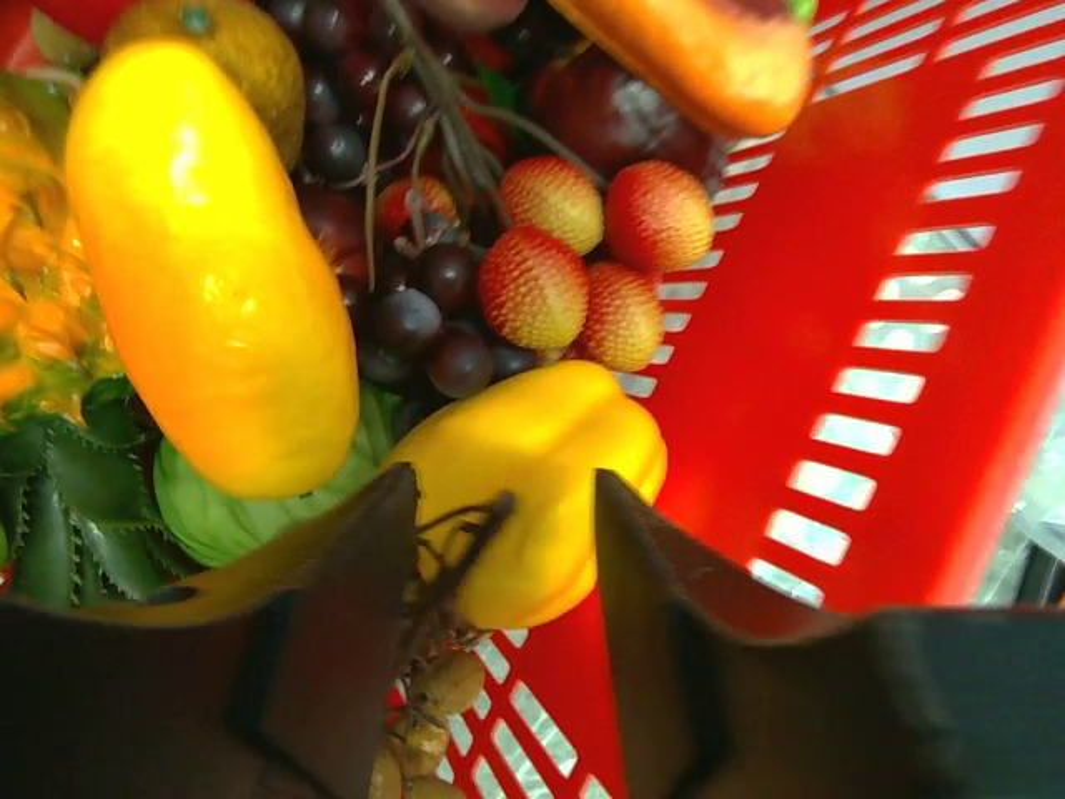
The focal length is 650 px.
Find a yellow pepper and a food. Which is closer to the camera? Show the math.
Yellow pepper: pixel (534, 436), depth ≈ 19.0 cm
Food: pixel (253, 392), depth ≈ 16.1 cm
Depths: 16.1 < 19.0
Closer: food
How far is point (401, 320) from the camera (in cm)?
19.7
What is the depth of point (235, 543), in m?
0.219
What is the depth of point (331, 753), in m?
0.082
